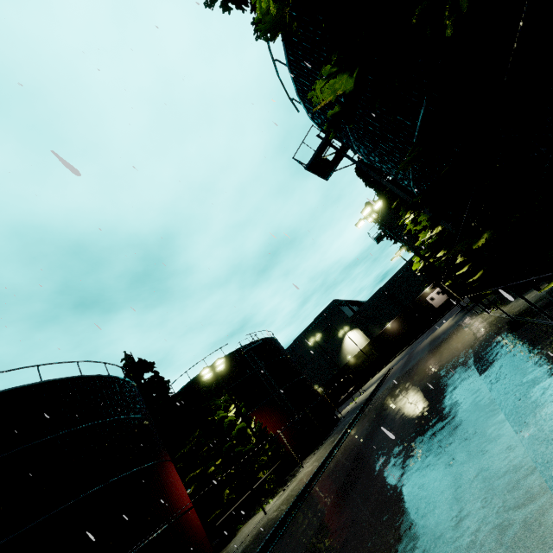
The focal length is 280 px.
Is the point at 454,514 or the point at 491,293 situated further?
the point at 491,293

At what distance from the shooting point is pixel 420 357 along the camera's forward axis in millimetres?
25078

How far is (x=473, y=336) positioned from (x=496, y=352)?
6419mm

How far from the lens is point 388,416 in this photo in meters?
14.2

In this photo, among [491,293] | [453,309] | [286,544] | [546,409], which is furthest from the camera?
[453,309]

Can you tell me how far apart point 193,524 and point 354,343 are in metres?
43.4

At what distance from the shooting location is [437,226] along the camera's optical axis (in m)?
16.9

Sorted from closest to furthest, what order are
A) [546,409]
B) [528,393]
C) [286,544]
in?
1. [546,409]
2. [528,393]
3. [286,544]

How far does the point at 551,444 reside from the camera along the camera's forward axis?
3.95 metres

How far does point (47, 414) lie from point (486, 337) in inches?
833

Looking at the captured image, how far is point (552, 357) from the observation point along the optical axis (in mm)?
5977

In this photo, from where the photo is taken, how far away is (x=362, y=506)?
23.7 feet

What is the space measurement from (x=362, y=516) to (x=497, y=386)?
4663mm

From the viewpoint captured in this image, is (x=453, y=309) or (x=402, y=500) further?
(x=453, y=309)

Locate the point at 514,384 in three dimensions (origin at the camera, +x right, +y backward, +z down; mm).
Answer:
(5458, -6340, 2486)

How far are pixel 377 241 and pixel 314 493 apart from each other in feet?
82.6

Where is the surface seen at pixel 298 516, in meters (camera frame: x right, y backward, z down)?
(0.88, -11.10, 9.63)

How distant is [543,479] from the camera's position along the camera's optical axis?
365 cm

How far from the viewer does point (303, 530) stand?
920 cm

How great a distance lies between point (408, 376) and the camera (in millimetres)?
20781

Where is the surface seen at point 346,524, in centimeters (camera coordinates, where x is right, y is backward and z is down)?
(180, -707, 633)

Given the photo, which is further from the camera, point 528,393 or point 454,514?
point 528,393

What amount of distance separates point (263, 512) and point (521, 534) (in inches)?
670
